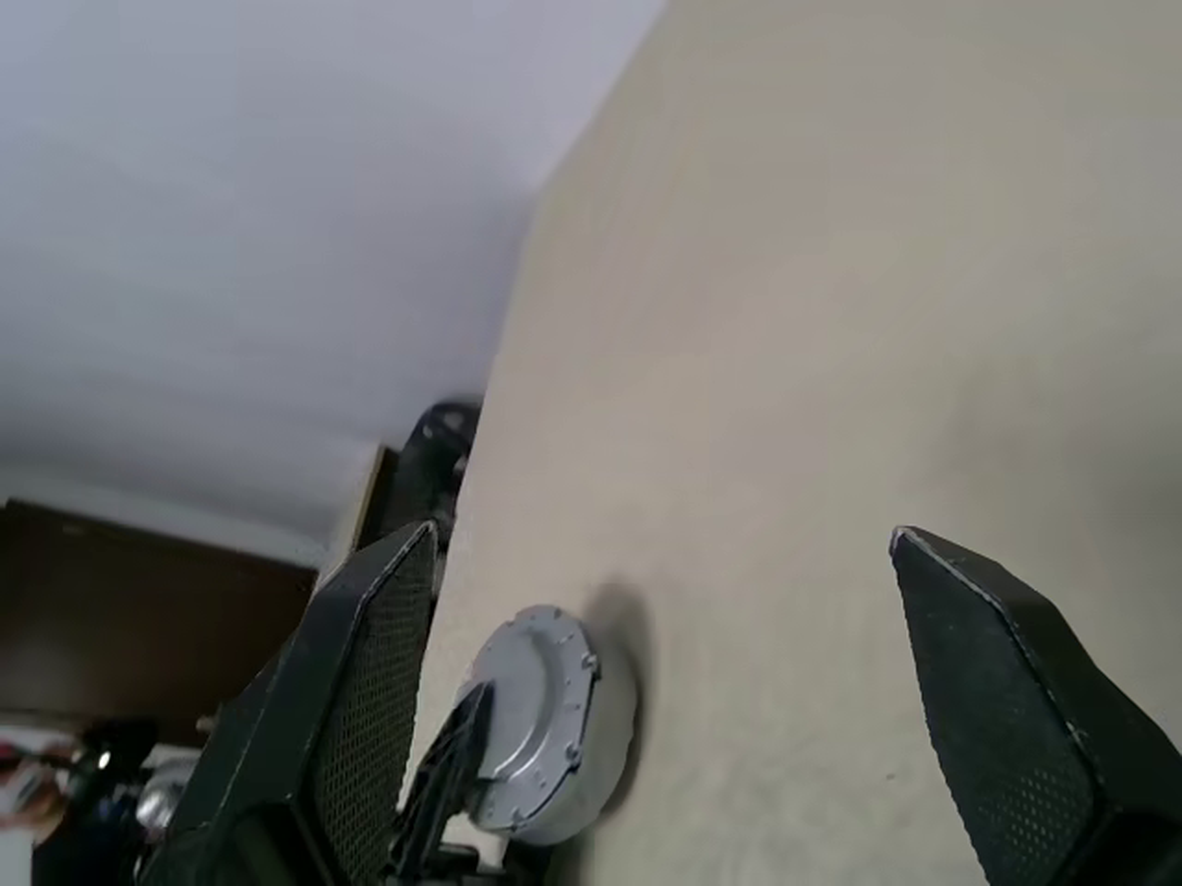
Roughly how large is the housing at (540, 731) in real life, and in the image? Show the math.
Actual size ~ 8.3 cm
Opposite edges: (491, 830), (589, 634)
Apparent size = sqrt((589 - 491)**2 + (830 - 634)**2) = 219 px
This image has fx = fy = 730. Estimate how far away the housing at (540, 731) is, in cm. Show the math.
Depth = focal length * actual size / apparent size = 730 * 8.3 / 219 = 27.7 cm
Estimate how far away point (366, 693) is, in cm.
7.3
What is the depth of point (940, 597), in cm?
8.9
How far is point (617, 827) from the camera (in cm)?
27.3
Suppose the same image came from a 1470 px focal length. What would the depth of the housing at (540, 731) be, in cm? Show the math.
Depth = focal length * actual size / apparent size = 1470 * 8.3 / 219 = 55.7 cm
